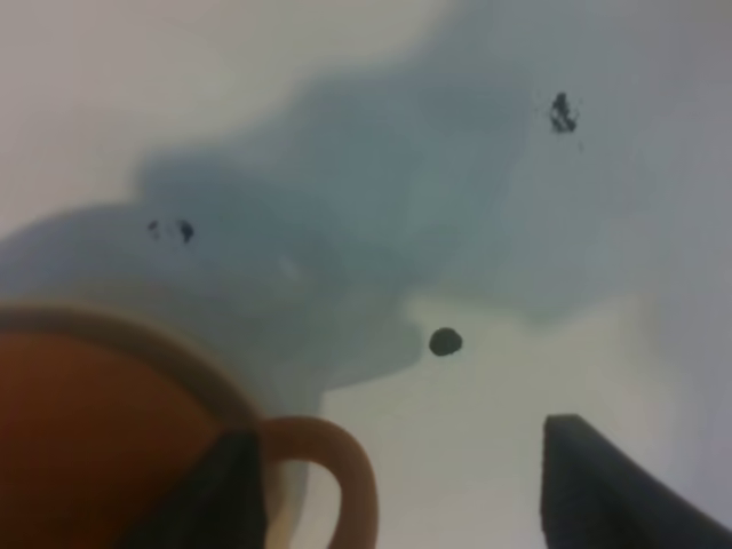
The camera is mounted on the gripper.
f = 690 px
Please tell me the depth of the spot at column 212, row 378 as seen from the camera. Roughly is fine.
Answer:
6 in
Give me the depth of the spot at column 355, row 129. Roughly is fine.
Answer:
6 in
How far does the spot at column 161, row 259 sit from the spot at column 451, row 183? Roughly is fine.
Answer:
3 in
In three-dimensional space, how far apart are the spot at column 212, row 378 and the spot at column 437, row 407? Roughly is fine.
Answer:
2 in
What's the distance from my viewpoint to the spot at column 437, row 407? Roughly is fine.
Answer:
7 in
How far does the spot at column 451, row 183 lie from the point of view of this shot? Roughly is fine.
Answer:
6 in
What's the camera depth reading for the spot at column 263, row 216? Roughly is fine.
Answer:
6 in
